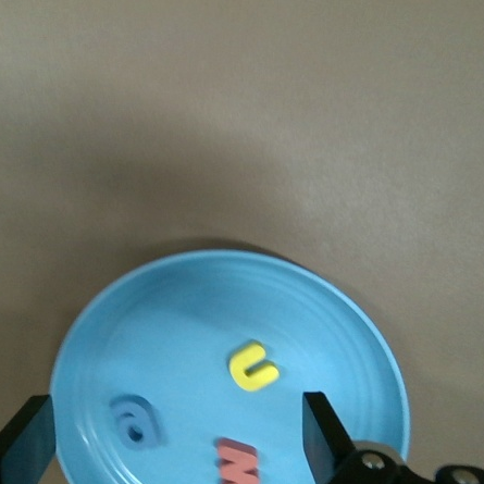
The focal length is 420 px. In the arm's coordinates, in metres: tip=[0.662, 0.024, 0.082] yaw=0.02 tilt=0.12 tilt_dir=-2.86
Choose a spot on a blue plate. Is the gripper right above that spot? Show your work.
Blue plate: at (183, 308)
Going straight down, the gripper lands at: (202, 328)
Offset right in the image ≈ -0.011 m
Offset up in the image ≈ 0.012 m
Image right, in the arm's axes = (cos(yaw), sin(yaw)) = (cos(0.02), sin(0.02)) = (1.000, 0.020)
Image up, in the arm's axes = (-sin(yaw), cos(yaw)) = (-0.020, 1.000)
Move = offset right * image right + offset up * image up = -0.011 * (1.000, 0.020) + 0.012 * (-0.020, 1.000) = (-0.011, 0.012) m
Goal = tip + move = (0.662, 0.024) + (-0.011, 0.012) = (0.651, 0.036) m
Distance to move = sqrt((-0.011)^2 + 0.012^2) = 0.016 m
Lined up (within 0.02 m)? 0.016 < 0.02, so yes
